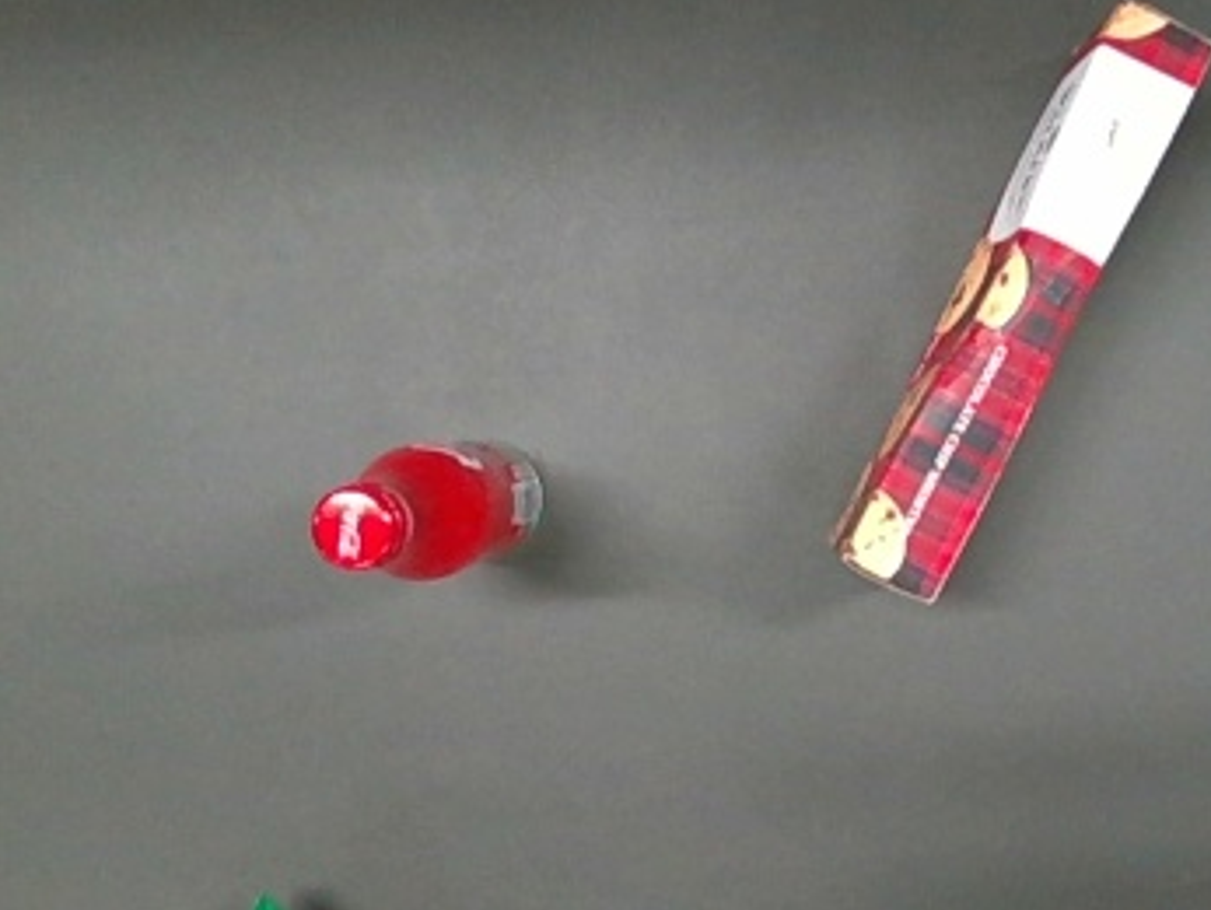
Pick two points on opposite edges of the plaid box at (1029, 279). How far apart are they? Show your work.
Physical size ≈ 23.2 cm
Endpoints: (878, 578), (1164, 16)
Size in pixels = √((1164 - 878)² + (578 - 16)²) = 631 px
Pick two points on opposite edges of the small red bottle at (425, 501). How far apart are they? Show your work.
Physical size ≈ 4.8 cm
Endpoints: (421, 445), (432, 577)
Size in pixels = √((432 - 421)² + (577 - 445)²) = 132 px
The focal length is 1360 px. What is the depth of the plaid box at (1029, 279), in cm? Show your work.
Distance from the camera = focal length · physical size / size in pixels = 1360 · 23.2 / 631 = 50.0 cm
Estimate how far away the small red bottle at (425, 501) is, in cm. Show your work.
Distance from the camera = focal length · physical size / size in pixels = 1360 · 4.8 / 132 = 49.5 cm
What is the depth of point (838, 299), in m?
0.587
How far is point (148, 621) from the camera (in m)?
0.610
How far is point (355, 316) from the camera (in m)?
0.593
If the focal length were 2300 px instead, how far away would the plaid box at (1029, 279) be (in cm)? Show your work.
Distance from the camera = focal length · physical size / size in pixels = 2300 · 23.2 / 631 = 84.6 cm
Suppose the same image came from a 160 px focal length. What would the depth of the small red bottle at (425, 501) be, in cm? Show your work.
Distance from the camera = focal length · physical size / size in pixels = 160 · 4.8 / 132 = 5.8 cm
